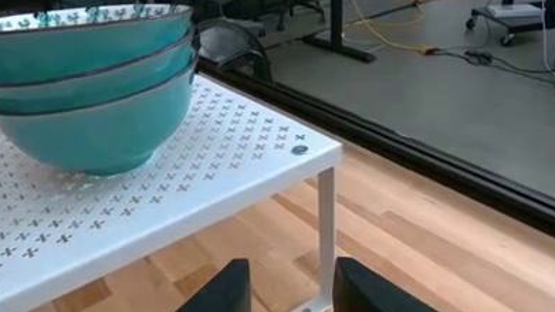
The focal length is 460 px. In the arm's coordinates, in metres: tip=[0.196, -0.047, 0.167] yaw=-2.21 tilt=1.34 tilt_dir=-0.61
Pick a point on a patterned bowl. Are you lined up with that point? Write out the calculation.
Patterned bowl: pixel (100, 85)
Going straight down, the gripper lands: below the picture
Offset right in the picture ≈ -0.078 m
Offset up in the picture ≈ 0.117 m
Picture right, in the arm's axes = (cos(yaw), sin(yaw)) = (cos(-2.21), sin(-2.21)) = (-0.597, -0.803)
Picture up, in the arm's axes = (-sin(yaw), cos(yaw)) = (0.803, -0.597)
Move = offset right × picture right + offset up × picture up = -0.078 × (-0.597, -0.803) + 0.117 × (0.803, -0.597) = (0.141, -0.007) m
Goal = tip + move = (0.196, -0.047) + (0.141, -0.007) = (0.337, -0.054) m
Length of the move = √(0.141² + (-0.007)²) = 0.141 m
Lined up (within 0.02 m)? 0.141 ≥ 0.02, so no
